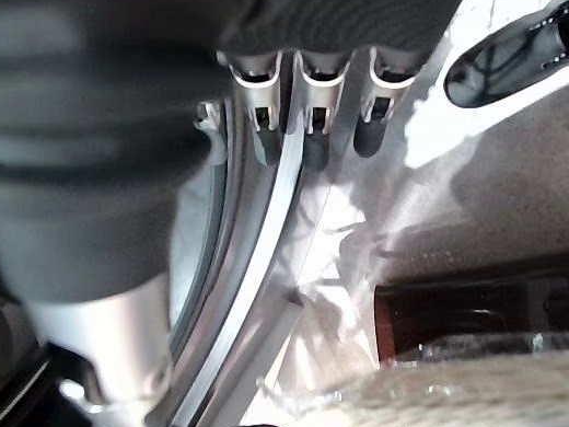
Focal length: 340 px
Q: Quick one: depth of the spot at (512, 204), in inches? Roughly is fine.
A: Seen from the camera, the spot at (512, 204) lies at a depth of 21 inches.
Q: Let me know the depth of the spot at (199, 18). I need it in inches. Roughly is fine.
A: From where the picture was taken, the spot at (199, 18) is about 2 inches away.
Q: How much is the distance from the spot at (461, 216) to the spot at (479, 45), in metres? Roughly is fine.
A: distance from the spot at (461, 216) to the spot at (479, 45) is roughly 0.24 metres
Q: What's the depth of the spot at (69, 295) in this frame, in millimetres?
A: In this image, the depth of the spot at (69, 295) is roughly 68 millimetres.
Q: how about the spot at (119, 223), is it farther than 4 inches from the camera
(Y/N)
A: N
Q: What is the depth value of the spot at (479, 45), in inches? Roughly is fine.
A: The camera is separated from the spot at (479, 45) by 19 inches.
